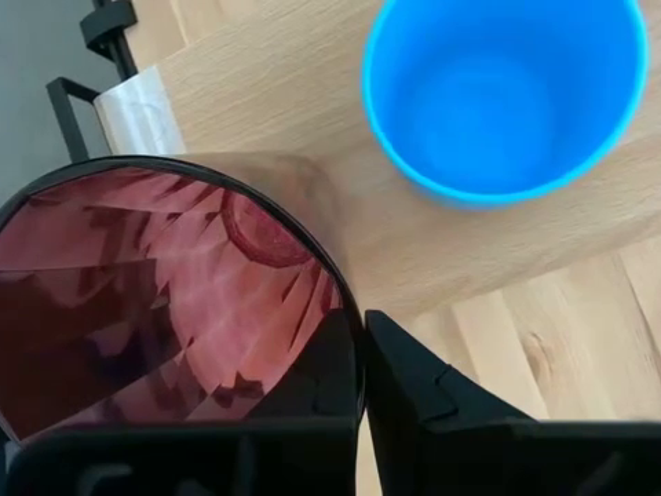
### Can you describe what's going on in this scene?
A camera looks down at a light wooden surface with a bright blue cup and a reddish, glossy round container on it. Black gripper parts reach in along the bottom edge, close to the reddish container. A grey area and some black hardware show at the upper left.

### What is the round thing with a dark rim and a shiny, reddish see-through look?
It looks like a reddish, transparent cup or similar round container with a dark rim.

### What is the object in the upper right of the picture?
A blue cup

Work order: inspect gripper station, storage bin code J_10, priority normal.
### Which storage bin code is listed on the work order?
J_10

### Give me the depth of the surface at (422, 69). Roughly is fine.
20 cm

